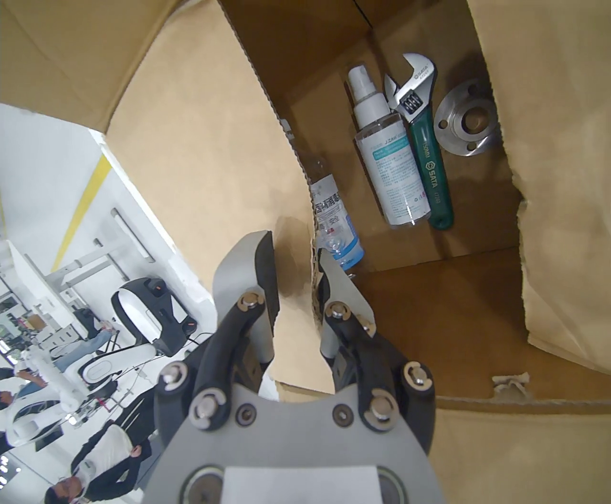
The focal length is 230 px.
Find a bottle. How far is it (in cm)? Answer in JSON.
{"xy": [383, 142], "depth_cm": 18.8}
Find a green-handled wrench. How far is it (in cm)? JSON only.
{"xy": [410, 100], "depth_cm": 17.7}
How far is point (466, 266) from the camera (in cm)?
20.5
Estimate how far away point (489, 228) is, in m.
0.199
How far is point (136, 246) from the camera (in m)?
1.692
